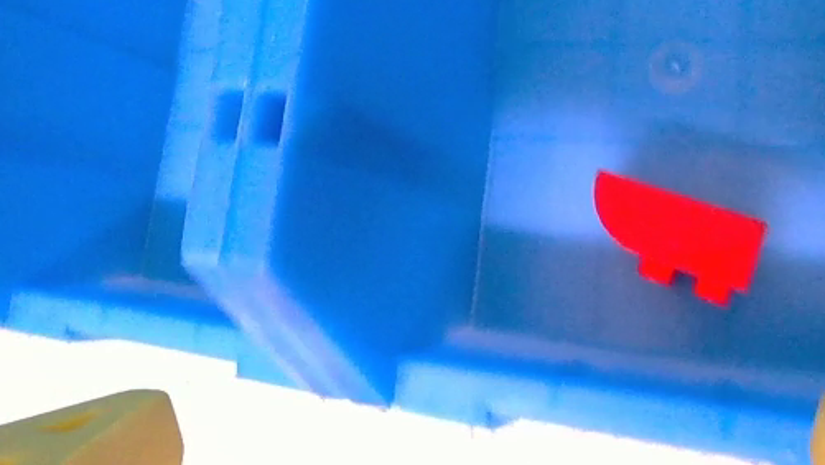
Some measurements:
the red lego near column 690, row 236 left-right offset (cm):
5.4 right
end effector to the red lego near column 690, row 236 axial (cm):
8.2
